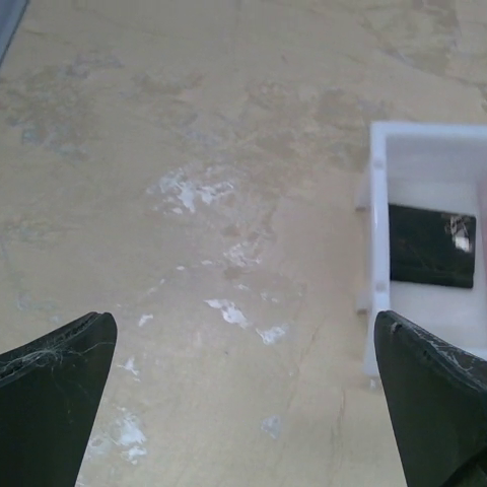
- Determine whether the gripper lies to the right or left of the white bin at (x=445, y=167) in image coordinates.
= left
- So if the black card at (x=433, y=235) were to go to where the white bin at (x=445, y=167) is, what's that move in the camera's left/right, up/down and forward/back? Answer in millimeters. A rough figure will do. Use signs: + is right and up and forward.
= (6, 55, -11)
